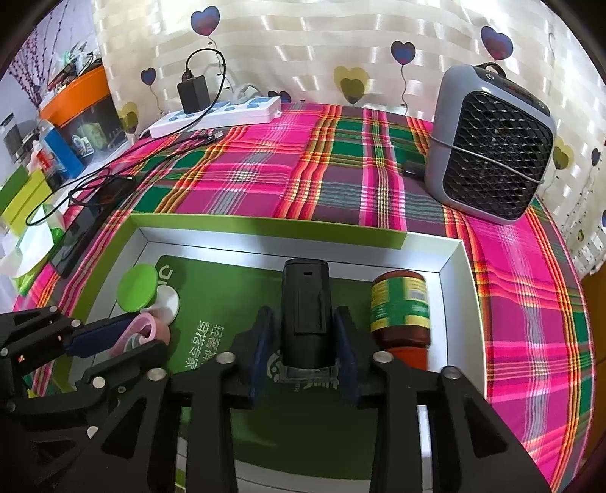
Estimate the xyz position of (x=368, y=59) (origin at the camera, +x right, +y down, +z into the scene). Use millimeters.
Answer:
(109, -316, 268)

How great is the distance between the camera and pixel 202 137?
0.296m

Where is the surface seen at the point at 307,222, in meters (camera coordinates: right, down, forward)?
(0.003, -0.017, 0.127)

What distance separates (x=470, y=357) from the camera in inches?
3.32

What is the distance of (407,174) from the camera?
210mm

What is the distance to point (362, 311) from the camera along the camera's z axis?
12.8 cm

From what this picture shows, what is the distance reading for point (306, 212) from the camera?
0.594 feet

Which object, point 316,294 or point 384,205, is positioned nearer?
point 316,294

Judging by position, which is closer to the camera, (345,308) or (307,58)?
(345,308)

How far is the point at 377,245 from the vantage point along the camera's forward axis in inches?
5.09

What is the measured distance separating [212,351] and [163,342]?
0.095ft

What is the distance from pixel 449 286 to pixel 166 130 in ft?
1.525

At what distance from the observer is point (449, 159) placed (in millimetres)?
142

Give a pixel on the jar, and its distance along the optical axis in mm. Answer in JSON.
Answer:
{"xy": [400, 307], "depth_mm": 98}

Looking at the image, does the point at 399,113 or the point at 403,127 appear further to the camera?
the point at 399,113

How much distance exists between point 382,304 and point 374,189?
124 mm

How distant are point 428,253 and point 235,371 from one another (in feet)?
0.396

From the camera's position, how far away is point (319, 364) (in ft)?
0.322

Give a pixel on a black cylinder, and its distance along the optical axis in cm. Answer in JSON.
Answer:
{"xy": [306, 303], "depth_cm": 11.2}
